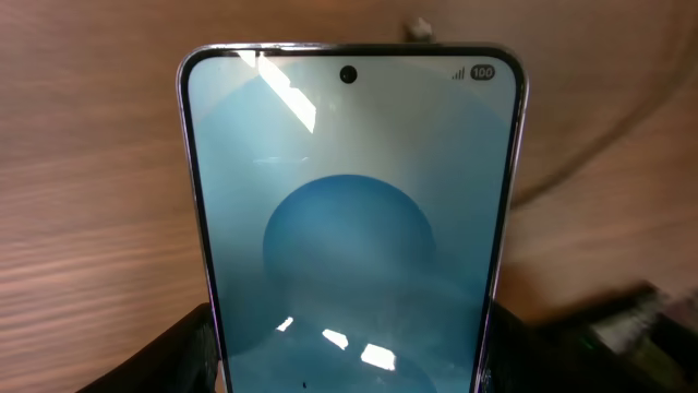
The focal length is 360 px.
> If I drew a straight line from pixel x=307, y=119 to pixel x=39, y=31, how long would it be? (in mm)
139
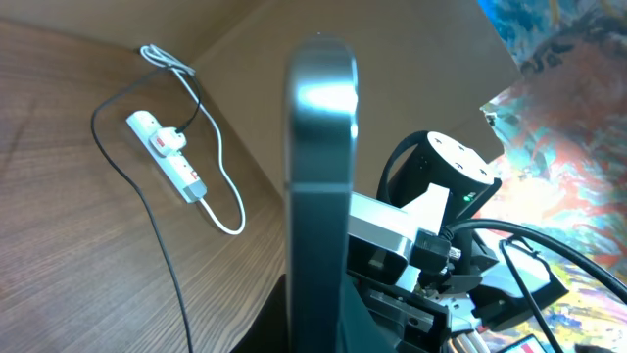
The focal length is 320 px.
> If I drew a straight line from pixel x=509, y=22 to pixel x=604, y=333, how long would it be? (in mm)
2433
